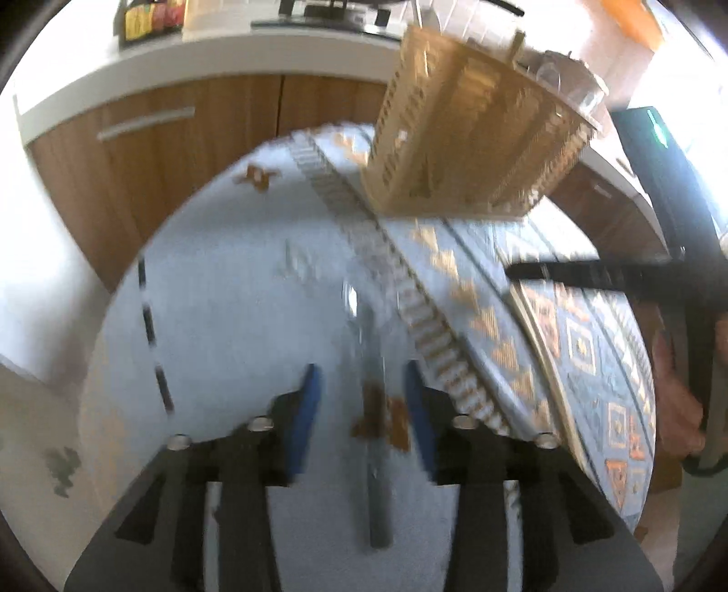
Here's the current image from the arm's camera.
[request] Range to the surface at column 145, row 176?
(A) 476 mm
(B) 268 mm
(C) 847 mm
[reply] (B)
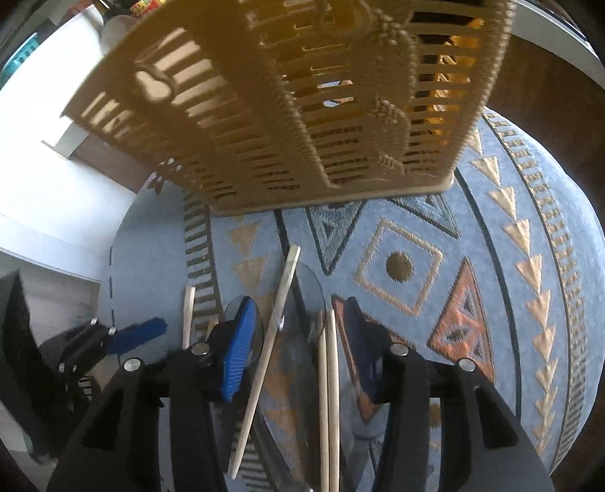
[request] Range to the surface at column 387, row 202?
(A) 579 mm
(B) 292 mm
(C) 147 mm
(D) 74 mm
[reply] (C)
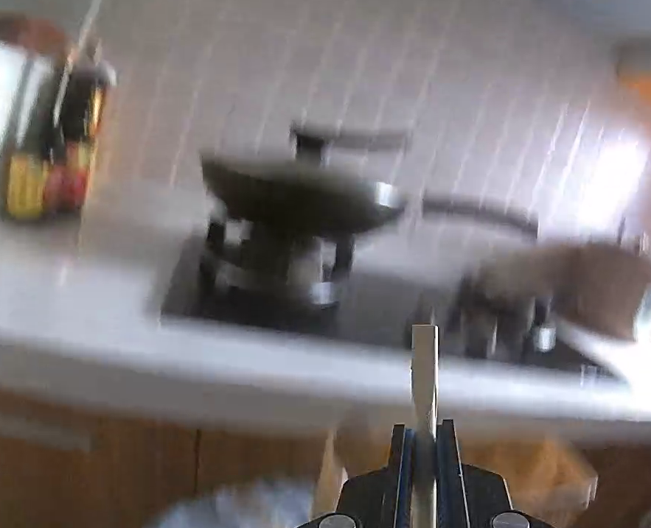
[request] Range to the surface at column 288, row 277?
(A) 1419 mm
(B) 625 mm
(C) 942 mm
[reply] (B)
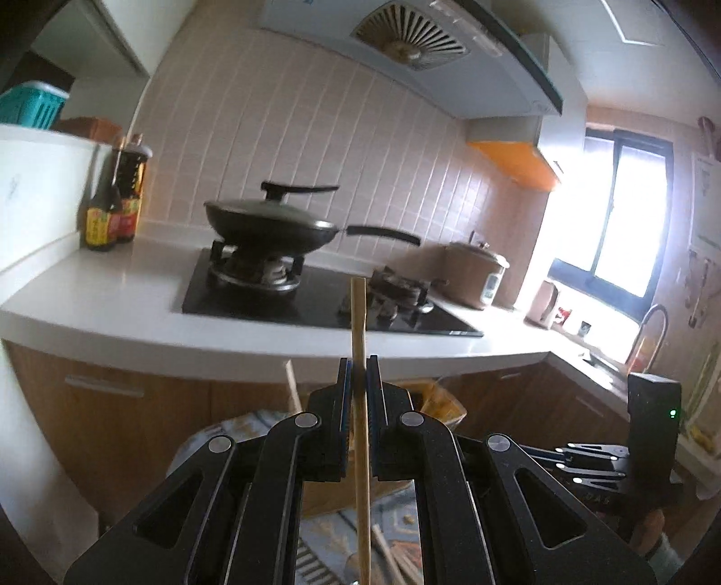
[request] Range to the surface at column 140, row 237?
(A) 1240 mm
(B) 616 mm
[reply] (B)
